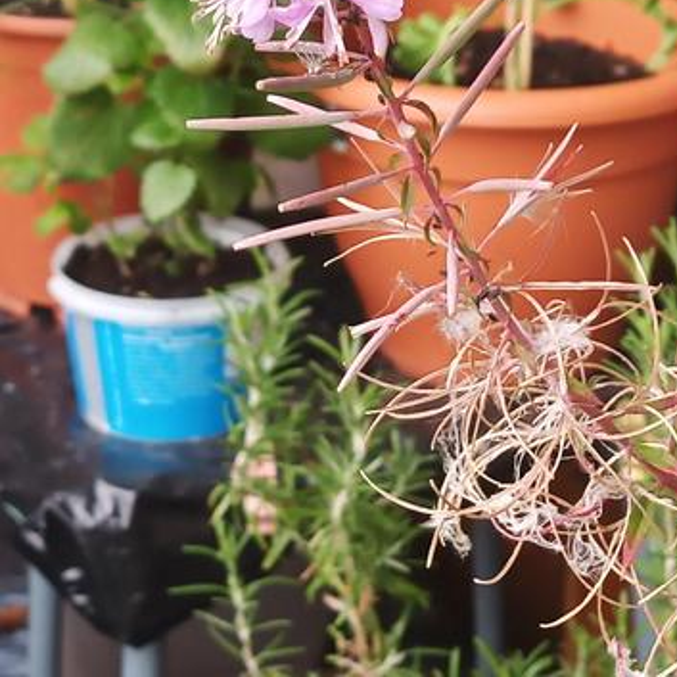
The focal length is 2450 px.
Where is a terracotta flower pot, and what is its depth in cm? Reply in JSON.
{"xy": [522, 142], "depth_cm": 133.3}
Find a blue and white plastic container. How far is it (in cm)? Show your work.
Pixel: (150, 350)
Endpoints: (110, 223), (181, 440)
Span in pixels = sqrt((181 - 110)**2 + (440 - 223)**2) = 228 px
Physical span ~ 13.1 cm
Distance from the camera = focal length * physical span / span in pixels = 2450 * 13.1 / 228 = 140.8 cm
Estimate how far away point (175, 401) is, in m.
1.41
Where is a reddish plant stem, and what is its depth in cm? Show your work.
Pixel: (440, 204)
Endpoints: (371, 70), (524, 346)
Span in pixels = sqrt((524 - 371)**2 + (346 - 70)**2) = 316 px
Physical span ~ 8.3 cm
Distance from the camera = focal length * physical span / span in pixels = 2450 * 8.3 / 316 = 64.4 cm
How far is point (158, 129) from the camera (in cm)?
142.0
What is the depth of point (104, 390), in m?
1.43
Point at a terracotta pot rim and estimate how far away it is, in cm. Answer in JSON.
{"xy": [587, 98], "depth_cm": 132.4}
